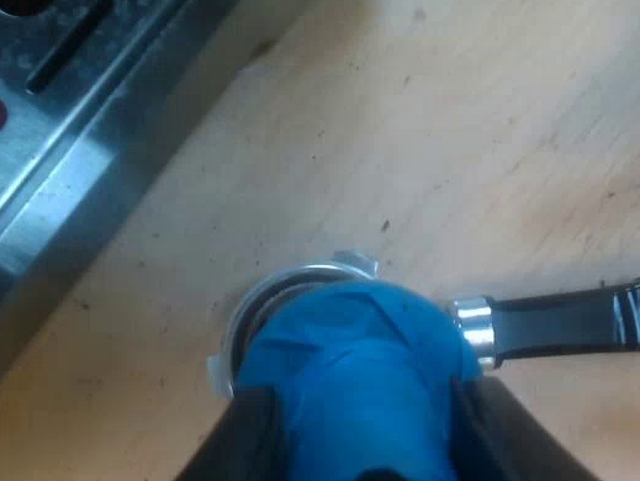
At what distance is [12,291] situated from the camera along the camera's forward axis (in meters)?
0.208

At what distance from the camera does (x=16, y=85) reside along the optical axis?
214mm

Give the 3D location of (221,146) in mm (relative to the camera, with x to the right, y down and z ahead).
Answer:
(-36, -34, 275)

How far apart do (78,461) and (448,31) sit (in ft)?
0.681

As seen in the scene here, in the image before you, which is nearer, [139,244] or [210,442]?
[210,442]

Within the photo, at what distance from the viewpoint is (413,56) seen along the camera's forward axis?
0.292m

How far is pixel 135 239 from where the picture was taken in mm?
265

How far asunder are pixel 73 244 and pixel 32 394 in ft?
0.199

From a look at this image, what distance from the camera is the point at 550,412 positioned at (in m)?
0.270

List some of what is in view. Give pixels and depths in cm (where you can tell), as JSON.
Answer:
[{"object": "blue tamper", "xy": [350, 344], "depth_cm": 13.2}, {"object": "wood table", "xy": [485, 117], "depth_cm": 29.0}, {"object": "holder", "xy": [300, 285]}]

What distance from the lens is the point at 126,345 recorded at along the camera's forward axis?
0.257 meters

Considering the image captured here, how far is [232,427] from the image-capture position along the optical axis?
0.101m

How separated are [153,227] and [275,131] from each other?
0.187 ft

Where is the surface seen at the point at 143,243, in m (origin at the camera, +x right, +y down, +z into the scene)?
(-0.062, 0.001, 0.265)

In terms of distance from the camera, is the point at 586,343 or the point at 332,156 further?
the point at 332,156

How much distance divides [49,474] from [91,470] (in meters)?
0.013

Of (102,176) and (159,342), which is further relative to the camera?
(159,342)

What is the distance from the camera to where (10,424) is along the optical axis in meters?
0.248
